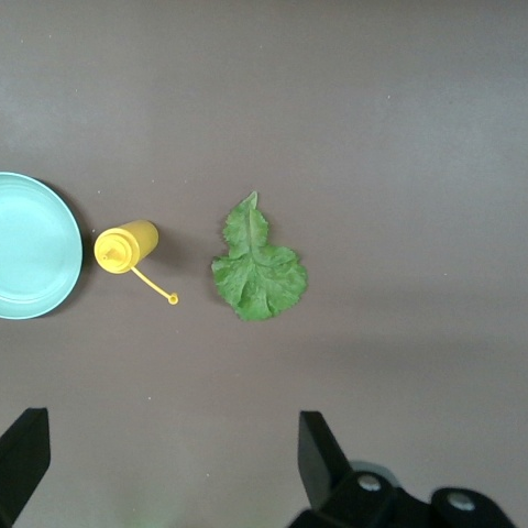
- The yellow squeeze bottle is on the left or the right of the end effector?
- left
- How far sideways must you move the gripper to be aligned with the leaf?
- right 8.8 cm
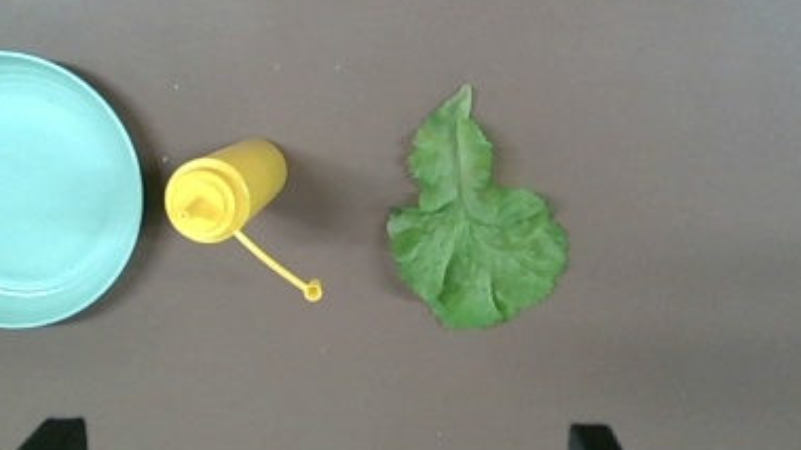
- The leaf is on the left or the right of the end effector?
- right
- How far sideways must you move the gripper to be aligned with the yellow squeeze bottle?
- left 7.6 cm
